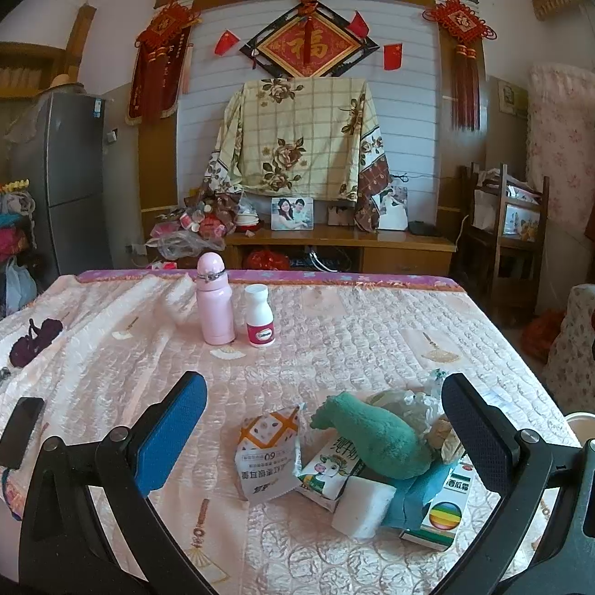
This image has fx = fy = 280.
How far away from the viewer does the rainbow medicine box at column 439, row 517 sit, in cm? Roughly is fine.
I'd estimate 19 cm.
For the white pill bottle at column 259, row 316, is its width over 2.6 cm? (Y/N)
Y
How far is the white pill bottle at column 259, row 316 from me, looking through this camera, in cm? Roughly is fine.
That's 48 cm.
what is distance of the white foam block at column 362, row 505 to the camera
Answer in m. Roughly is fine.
Depth: 0.20 m.
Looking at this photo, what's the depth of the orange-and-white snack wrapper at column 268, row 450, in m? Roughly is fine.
The depth is 0.28 m.
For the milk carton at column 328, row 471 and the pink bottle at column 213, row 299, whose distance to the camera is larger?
The pink bottle sits farther back.
